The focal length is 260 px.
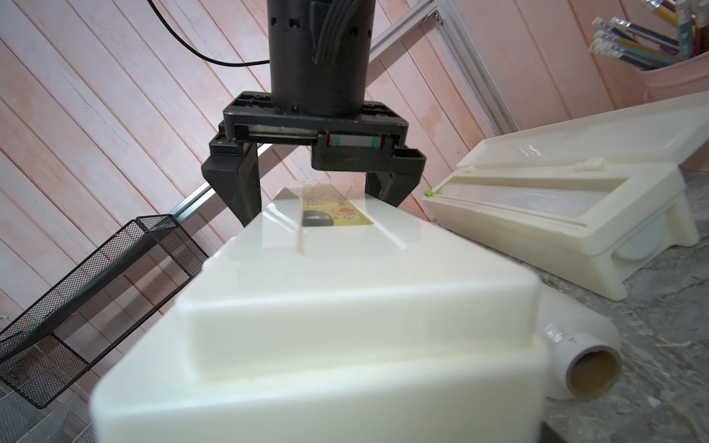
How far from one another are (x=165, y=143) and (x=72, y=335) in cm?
44.2

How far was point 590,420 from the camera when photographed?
0.182m

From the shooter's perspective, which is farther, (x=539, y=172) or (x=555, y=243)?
(x=539, y=172)

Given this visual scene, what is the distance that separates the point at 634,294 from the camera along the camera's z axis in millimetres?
225

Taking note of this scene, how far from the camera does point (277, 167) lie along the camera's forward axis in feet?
1.918

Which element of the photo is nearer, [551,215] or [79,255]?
[551,215]

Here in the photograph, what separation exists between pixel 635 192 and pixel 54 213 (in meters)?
0.895

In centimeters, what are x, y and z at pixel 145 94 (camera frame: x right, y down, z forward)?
(-44.0, -25.0, 52.3)

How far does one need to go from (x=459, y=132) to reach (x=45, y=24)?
89.4 cm

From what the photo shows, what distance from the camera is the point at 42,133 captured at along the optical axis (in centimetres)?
49.1

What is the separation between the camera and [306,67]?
0.112 meters

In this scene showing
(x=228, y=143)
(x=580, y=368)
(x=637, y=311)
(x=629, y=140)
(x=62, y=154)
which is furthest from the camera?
(x=62, y=154)

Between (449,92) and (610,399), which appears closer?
(610,399)

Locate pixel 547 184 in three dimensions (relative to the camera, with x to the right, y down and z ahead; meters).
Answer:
(0.220, -0.039, 0.303)

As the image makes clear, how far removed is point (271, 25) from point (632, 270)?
0.325 m

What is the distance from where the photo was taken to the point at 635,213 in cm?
20.6

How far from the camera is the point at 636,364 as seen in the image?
0.624ft

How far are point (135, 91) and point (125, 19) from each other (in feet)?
0.425

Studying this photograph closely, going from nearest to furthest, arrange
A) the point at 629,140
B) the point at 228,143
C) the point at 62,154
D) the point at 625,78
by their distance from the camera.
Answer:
the point at 228,143 → the point at 629,140 → the point at 625,78 → the point at 62,154

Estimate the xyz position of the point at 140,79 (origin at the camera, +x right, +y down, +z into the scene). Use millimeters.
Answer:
(-448, -278, 519)

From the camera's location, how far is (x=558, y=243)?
23.8cm

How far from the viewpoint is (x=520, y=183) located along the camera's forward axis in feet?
1.126

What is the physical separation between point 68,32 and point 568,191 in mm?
878
